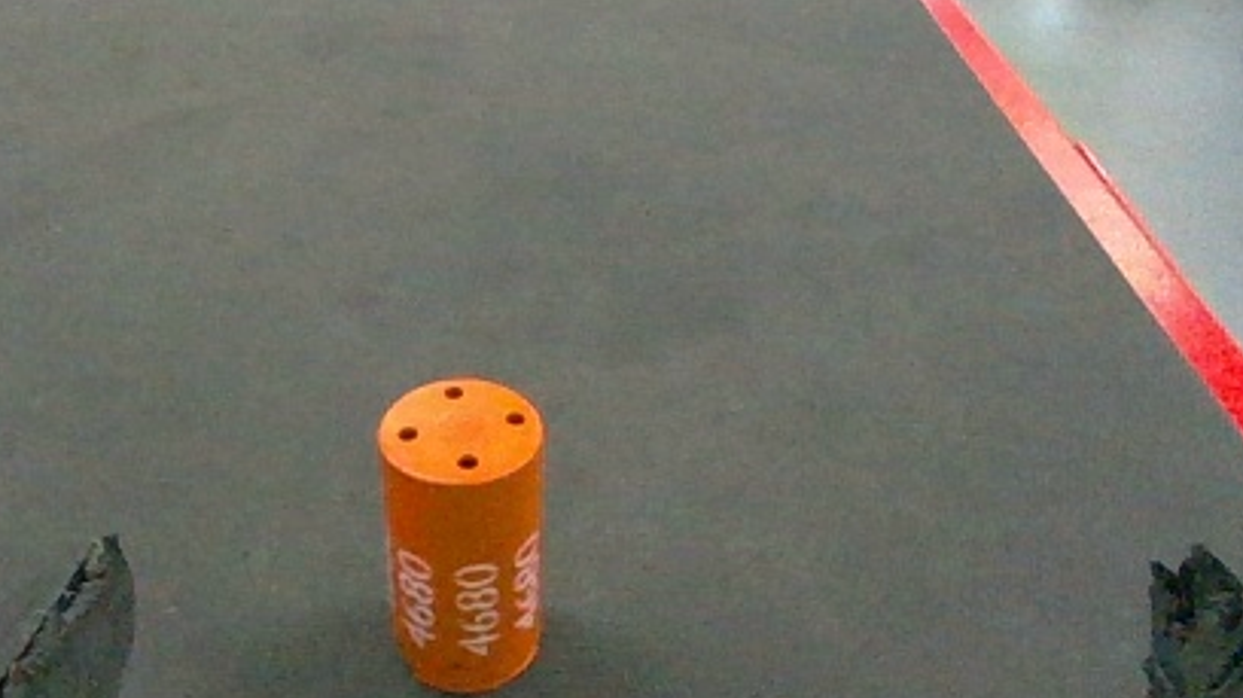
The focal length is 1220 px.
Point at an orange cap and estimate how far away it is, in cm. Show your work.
Pixel: (461, 537)
Endpoints: (461, 379), (461, 693)
Apparent span = 693 − 379 = 314 px
True span ≈ 8.9 cm
Distance from the camera = focal length × true span ÷ apparent span = 1220 × 8.9 ÷ 314 = 34.6 cm
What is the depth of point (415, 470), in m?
0.311
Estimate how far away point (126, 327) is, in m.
0.515
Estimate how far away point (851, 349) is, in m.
0.506
